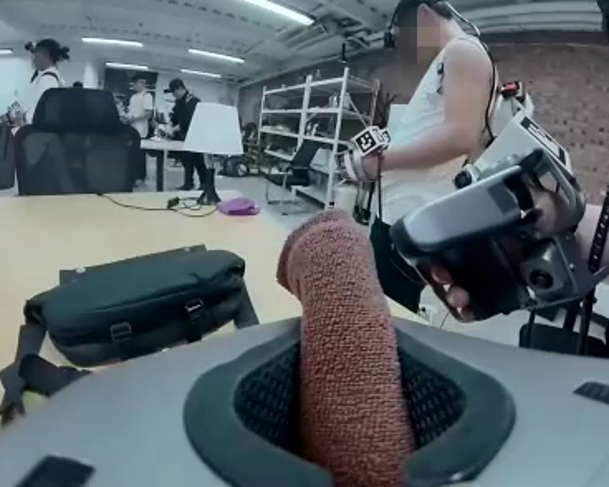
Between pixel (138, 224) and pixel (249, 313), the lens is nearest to pixel (249, 313).
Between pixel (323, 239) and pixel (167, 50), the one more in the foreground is pixel (323, 239).
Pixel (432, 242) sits 4.7 inches from the camera.
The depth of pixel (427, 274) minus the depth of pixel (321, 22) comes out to -101.3 inches.
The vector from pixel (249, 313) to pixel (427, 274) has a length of 13.7 inches.
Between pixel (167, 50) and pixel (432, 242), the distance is 254.8 inches.
